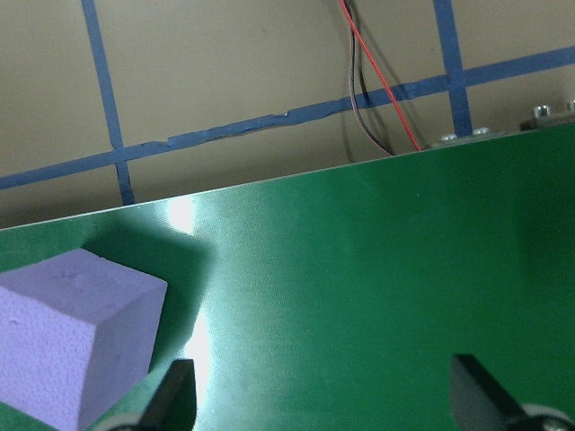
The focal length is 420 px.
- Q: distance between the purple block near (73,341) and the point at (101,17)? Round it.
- I'd say 0.23 m.
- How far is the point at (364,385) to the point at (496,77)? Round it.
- Approximately 0.19 m.
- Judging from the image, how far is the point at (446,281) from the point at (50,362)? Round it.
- Around 0.19 m.
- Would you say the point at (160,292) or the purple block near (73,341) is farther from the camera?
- I think the point at (160,292).
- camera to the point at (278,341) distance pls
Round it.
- It's about 0.22 m away.
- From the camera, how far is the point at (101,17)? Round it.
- About 0.30 m.
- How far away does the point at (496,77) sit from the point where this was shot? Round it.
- Approximately 0.25 m.
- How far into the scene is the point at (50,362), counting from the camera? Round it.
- 0.19 m, roughly.
